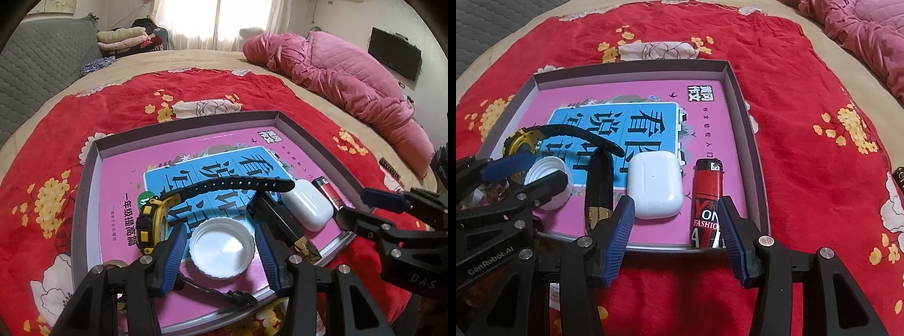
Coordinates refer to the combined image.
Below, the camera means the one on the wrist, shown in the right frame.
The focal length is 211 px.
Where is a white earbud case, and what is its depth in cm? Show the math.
Position in the image: (656, 185)
Endpoints: (627, 187), (682, 182)
Apparent span = √((682 − 627)² + (187 − 182)²) = 55 px
True span ≈ 4.3 cm
Distance = focal length × true span / apparent span = 211 × 4.3 / 55 = 16.5 cm
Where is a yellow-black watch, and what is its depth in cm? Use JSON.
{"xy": [522, 145], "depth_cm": 16.9}
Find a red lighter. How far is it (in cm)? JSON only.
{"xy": [707, 203], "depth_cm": 15.5}
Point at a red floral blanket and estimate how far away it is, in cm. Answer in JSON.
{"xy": [800, 83], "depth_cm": 28.6}
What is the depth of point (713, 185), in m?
0.163
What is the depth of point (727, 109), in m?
0.232
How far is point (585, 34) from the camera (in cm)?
40.6
